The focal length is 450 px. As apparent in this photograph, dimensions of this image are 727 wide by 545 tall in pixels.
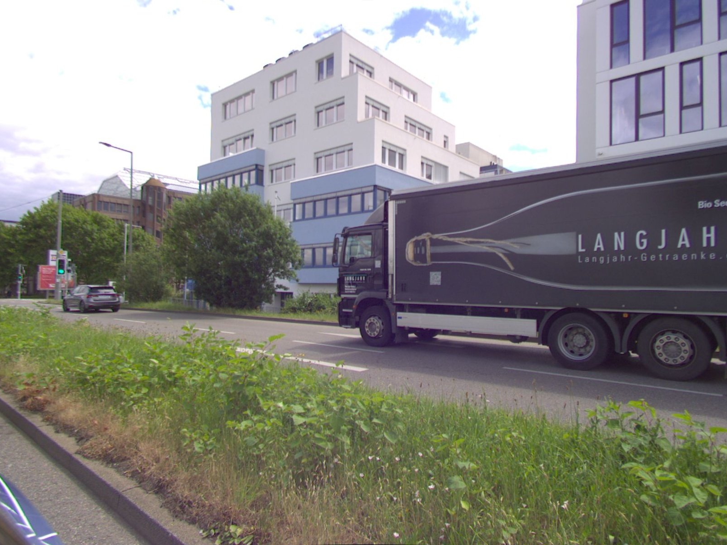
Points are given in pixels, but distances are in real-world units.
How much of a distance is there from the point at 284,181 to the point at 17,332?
3160 cm

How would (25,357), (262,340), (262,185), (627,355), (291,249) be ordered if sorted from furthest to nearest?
1. (262,185)
2. (291,249)
3. (262,340)
4. (627,355)
5. (25,357)

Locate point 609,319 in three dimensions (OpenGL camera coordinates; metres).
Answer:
(4.31, -0.80, -7.90)

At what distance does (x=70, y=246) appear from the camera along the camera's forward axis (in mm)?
67366

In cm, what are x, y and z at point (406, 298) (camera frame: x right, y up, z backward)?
(93, -54, -964)

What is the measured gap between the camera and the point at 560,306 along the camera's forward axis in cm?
766

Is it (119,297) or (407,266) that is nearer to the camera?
(407,266)

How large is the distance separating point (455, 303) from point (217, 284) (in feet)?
47.2

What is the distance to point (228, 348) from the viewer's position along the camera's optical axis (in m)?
10.3

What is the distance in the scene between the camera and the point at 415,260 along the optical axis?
32.3 ft

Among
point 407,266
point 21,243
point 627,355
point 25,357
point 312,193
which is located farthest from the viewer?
point 21,243

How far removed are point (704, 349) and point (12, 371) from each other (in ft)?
37.9

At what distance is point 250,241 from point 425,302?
13.0 metres

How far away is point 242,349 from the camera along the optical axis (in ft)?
33.4

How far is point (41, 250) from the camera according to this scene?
219 ft

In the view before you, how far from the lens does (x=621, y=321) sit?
23.3 feet

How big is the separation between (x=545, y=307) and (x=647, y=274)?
64.5 inches

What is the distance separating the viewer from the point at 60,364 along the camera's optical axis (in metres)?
6.13

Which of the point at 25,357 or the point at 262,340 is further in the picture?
the point at 262,340

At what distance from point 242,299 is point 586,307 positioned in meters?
17.3

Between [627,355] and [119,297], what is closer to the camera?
[627,355]

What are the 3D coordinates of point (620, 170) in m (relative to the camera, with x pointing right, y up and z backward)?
(4.04, 1.55, -7.06)

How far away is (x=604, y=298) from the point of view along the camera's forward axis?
23.6 feet
